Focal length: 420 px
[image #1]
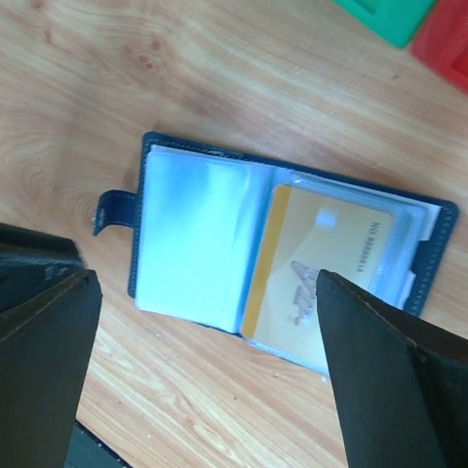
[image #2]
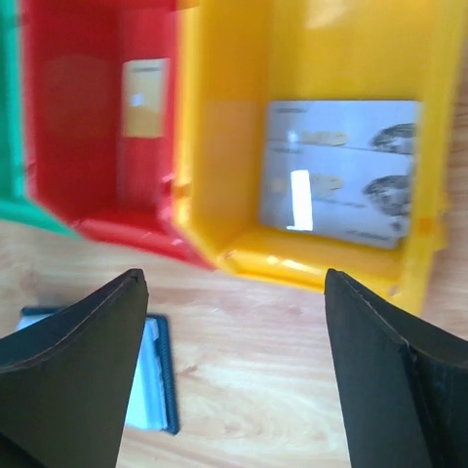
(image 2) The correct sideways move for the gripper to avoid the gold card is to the right.
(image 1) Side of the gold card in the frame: right.
